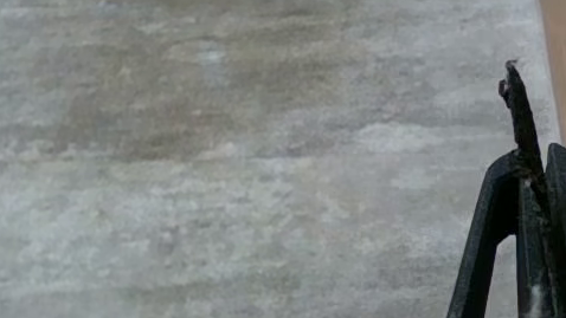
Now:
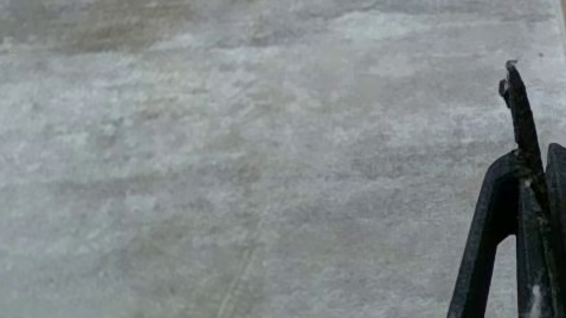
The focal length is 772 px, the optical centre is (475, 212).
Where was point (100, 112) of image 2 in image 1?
[158, 220]
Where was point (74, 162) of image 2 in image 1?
[139, 268]
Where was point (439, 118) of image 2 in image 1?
[452, 231]
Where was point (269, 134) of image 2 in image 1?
[306, 243]
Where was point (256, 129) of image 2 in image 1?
[295, 239]
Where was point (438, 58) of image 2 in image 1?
[451, 171]
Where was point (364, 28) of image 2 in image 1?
[385, 140]
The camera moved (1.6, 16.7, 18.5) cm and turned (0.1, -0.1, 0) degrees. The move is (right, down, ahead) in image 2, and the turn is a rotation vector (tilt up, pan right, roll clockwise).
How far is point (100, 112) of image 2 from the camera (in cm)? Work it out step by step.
Same point in image 1: (158, 220)
Lens distortion: small
Without the rotation = (158, 220) rotated by (-0.1, 0.1, 0) degrees = (160, 221)
Shift in y = 221 - 112 = 109 px
Pixels from centre = 221 - 212 = 9 px
Depth = (focal length * move down - pixels from centre * move ahead) / shift = (772 * 16.7 - 9 * 18.5) / 109 = (12892.4 - 166.5) / 109 = 12725.9 / 109 = 116.8 cm
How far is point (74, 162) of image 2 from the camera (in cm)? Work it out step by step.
Same point in image 1: (139, 268)
Lens distortion: small
Without the rotation = (139, 268) rotated by (-0.1, 0.1, 0) degrees = (141, 269)
Shift in y = 269 - 162 = 107 px
Pixels from centre = 269 - 212 = 57 px
Depth = (focal length * move down - pixels from centre * move ahead) / shift = (772 * 16.7 - 57 * 18.5) / 107 = (12892.4 - 1054.5) / 107 = 11837.9 / 107 = 110.6 cm
